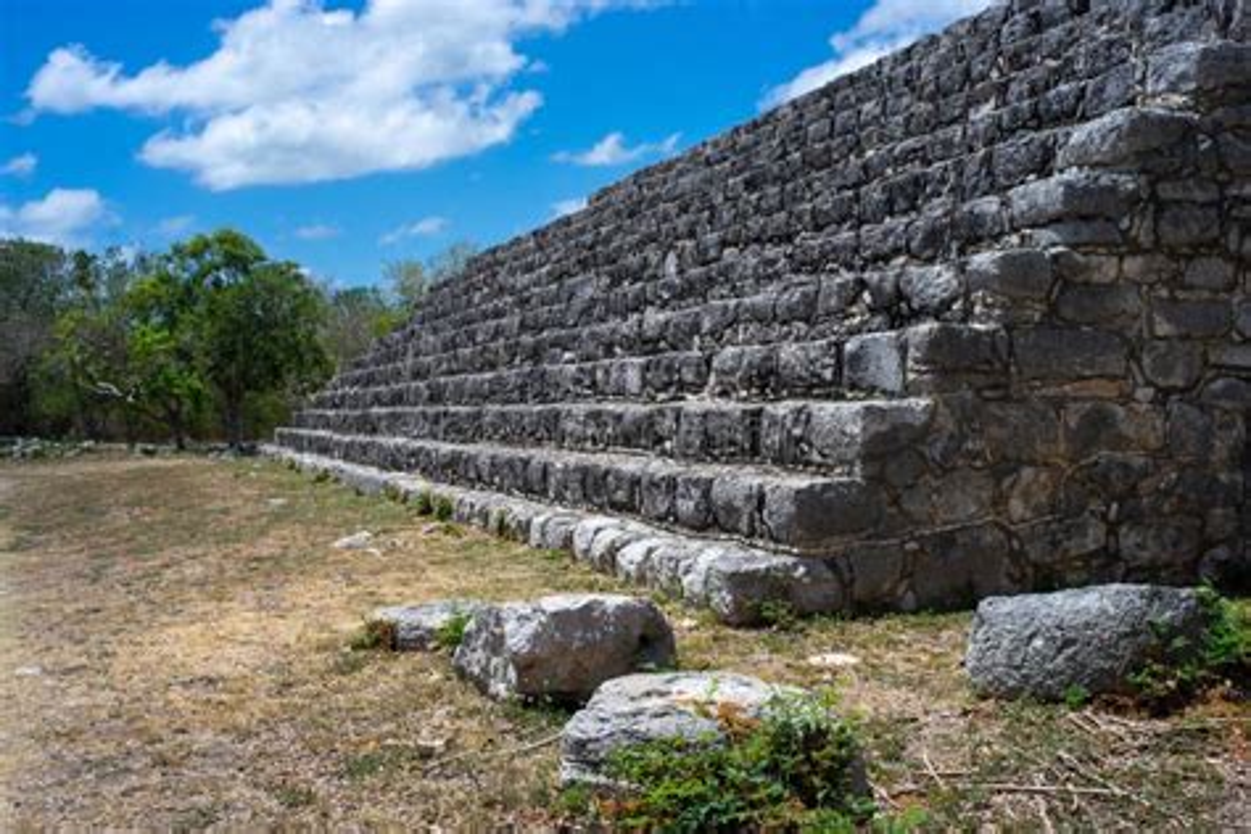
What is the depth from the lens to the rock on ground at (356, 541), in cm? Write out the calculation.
Edges: (332, 545), (374, 538)
Actual size across the line of sight ≈ 34.9 cm
Apparent size = √((374 - 332)² + (545 - 538)²) = 43 px
Focal length ≈ 1140 px
Distance from the camera = focal length × actual size / apparent size = 1140 × 34.9 / 43 = 925.3 cm
